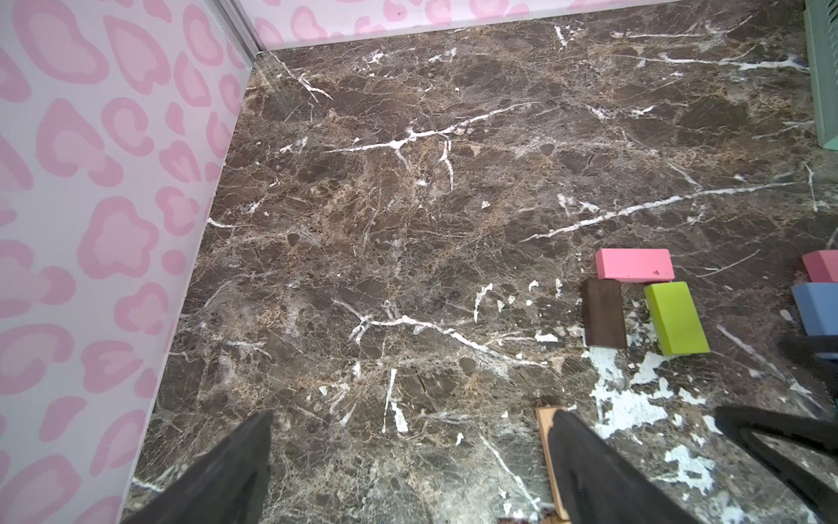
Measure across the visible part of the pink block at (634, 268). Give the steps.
Physical size ~ 3.1 cm
Opposite edges: (634, 282), (635, 249)
Size in pixels = sqrt((635 - 634)**2 + (282 - 249)**2) = 33 px
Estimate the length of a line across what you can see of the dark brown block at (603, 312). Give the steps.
Physical size ~ 3.5 cm
Opposite edges: (583, 315), (622, 311)
Size in pixels = sqrt((622 - 583)**2 + (315 - 311)**2) = 39 px
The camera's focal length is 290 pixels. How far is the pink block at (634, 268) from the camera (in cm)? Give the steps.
Depth = focal length * physical size / size in pixels = 290 * 3.1 / 33 = 27.2 cm
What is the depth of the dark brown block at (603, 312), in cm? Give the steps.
Depth = focal length * physical size / size in pixels = 290 * 3.5 / 39 = 26.0 cm
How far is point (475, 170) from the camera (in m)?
0.363
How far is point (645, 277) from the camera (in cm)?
28.0
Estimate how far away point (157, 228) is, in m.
0.384
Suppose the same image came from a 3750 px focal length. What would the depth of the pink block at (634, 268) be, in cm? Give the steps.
Depth = focal length * physical size / size in pixels = 3750 * 3.1 / 33 = 352.3 cm
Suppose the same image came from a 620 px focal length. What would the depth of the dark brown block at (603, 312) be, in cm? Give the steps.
Depth = focal length * physical size / size in pixels = 620 * 3.5 / 39 = 55.6 cm
